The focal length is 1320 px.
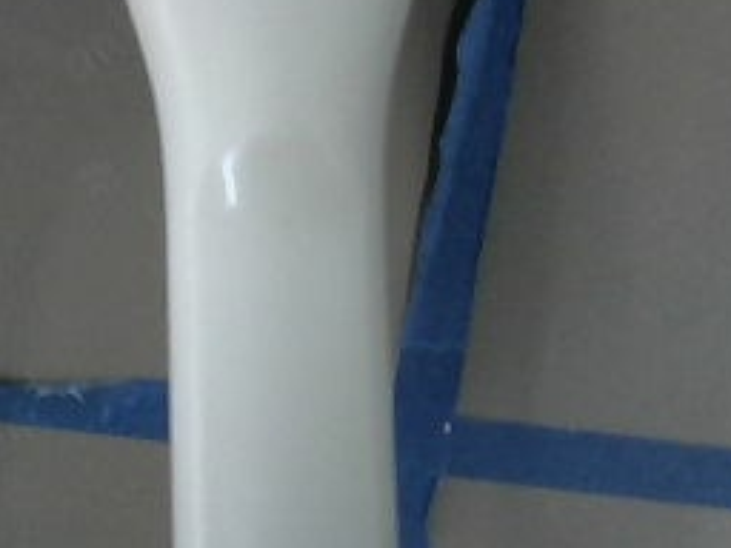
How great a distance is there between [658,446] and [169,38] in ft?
0.381

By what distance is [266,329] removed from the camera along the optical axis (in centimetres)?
12.8

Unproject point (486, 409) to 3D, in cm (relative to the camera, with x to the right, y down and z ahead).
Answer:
(1.8, 2.1, 20.7)

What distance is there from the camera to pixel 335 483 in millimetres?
129

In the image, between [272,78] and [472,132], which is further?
[472,132]

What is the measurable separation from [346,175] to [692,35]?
0.286ft

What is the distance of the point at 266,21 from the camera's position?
0.411 ft

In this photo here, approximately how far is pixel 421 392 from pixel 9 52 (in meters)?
0.080

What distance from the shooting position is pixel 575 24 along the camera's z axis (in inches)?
7.67

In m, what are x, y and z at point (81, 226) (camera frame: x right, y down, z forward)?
(-0.042, -0.007, 0.192)

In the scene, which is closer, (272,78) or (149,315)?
(272,78)

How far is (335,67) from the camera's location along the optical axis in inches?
5.05

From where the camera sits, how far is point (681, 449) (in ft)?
0.697

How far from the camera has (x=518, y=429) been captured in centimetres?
20.8

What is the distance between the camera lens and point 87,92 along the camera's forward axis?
188 mm

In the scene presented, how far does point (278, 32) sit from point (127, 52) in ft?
0.220

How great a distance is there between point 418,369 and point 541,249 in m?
0.026

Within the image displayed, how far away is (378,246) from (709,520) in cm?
10.5

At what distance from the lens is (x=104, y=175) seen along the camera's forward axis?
0.191 meters

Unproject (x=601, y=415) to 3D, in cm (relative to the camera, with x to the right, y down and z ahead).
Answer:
(3.6, 2.2, 20.9)
